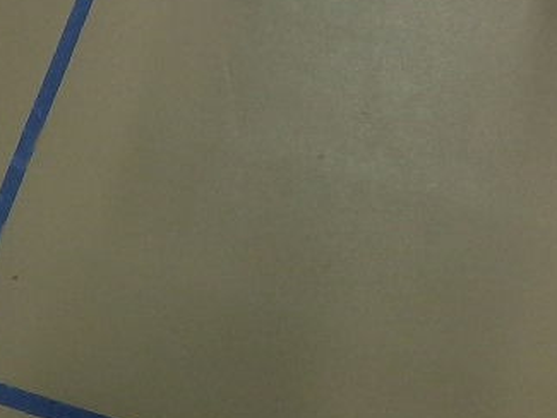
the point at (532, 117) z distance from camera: 439mm.
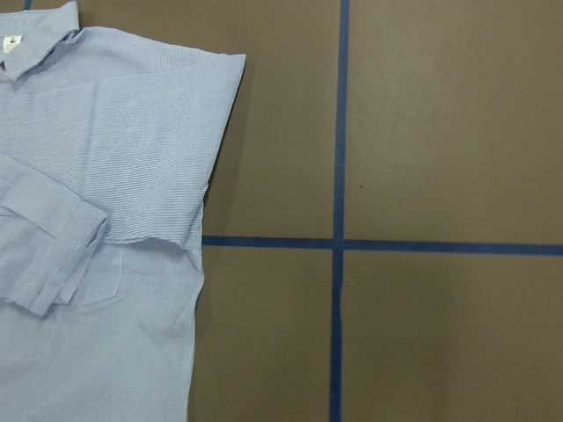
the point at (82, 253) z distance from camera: 406mm.
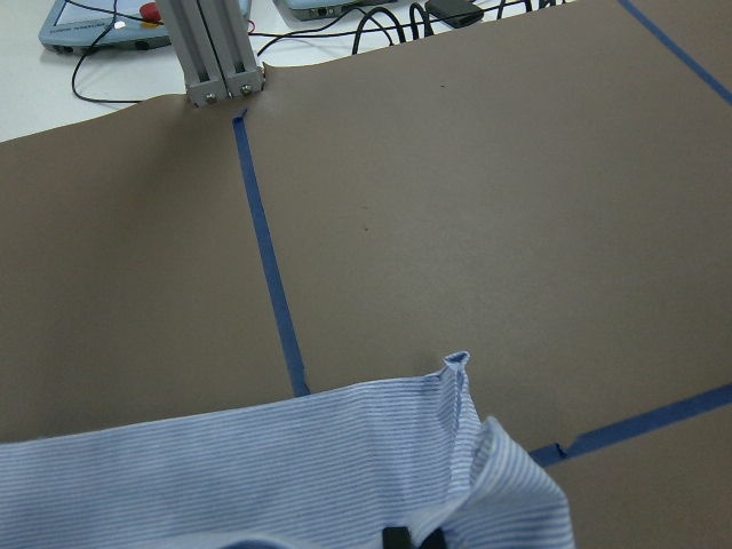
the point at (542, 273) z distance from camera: 353mm.
